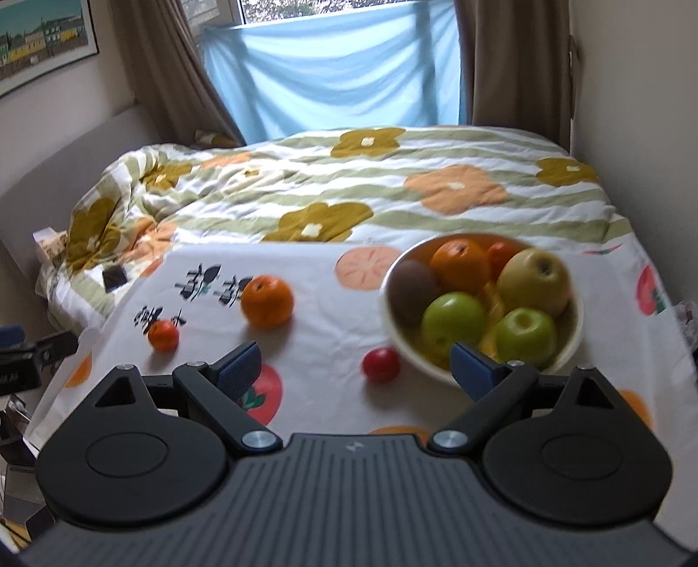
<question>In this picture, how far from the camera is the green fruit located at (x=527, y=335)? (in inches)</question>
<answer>8.8 in</answer>
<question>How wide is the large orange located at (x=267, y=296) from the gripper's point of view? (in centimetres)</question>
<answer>5.7 cm</answer>
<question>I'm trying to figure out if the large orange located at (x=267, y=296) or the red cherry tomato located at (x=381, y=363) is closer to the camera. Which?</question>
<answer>The red cherry tomato</answer>
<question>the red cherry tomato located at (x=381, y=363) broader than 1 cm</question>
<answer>Yes</answer>
